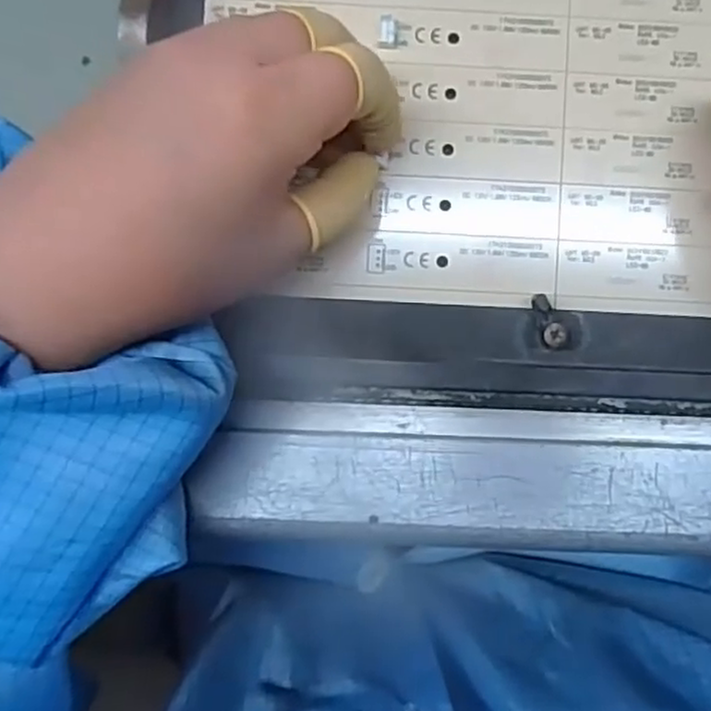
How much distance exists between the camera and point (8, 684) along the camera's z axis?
0.256 m

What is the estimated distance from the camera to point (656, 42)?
0.767 ft

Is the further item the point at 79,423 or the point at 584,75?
the point at 584,75

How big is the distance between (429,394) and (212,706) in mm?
165

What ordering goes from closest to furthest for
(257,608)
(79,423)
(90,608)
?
(79,423), (90,608), (257,608)

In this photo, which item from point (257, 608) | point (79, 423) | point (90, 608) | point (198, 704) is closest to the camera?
point (79, 423)

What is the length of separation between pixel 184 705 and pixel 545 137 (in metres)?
0.270

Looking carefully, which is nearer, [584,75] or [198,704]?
[584,75]

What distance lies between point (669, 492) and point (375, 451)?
4.04 inches

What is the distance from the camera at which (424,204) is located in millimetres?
253

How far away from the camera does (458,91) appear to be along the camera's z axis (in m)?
0.248

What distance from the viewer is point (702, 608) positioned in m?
0.399

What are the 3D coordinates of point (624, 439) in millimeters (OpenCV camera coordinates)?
(95, 29, 240)

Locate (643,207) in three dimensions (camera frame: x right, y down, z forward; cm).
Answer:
(10.4, -5.4, 24.0)

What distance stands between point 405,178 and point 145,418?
118mm

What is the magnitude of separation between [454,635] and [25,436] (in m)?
0.203

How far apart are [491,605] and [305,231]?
214mm

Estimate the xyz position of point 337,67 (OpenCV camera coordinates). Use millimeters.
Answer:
(-4, -78, 190)

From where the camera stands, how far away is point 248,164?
18.3 cm

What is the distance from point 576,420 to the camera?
24.4 cm

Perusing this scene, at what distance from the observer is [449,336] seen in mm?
256

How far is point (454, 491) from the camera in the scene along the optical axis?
0.248 metres

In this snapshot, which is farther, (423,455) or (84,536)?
(423,455)
